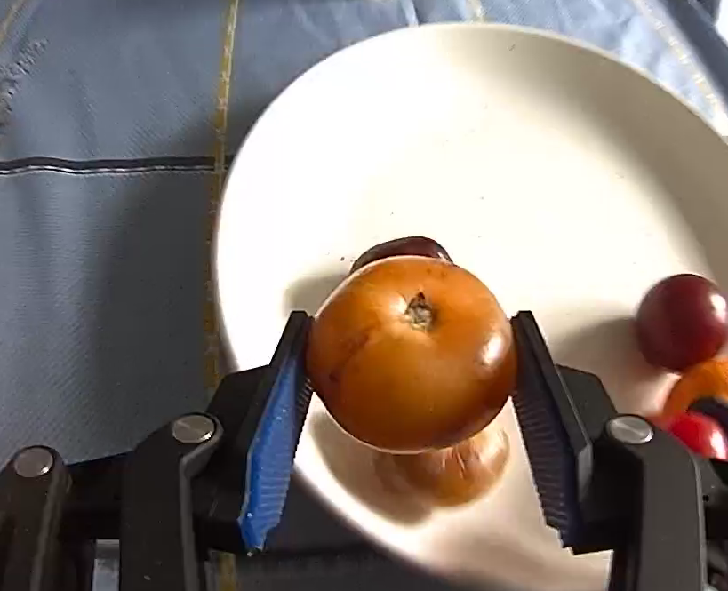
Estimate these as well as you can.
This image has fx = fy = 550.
Comparing how far the white plate at <507, 139> and the smooth orange-brown fruit at <412, 353> are from the camera, the farther is the white plate.
Seen from the camera, the spot at pixel <37, 3> lies at a depth of 10.9 inches.
The segment joining the white plate at <507, 139> and the smooth orange-brown fruit at <412, 353> has a length of 7.1 inches.
Looking at the spot at pixel <132, 4> and the spot at pixel <546, 395>, what sits nearer the lens is the spot at pixel <546, 395>.
Along the camera's viewing axis, the spot at pixel <476, 204> is 9.1 inches out.
The spot at pixel <177, 491> and the spot at pixel <476, 204> are 7.5 inches apart.
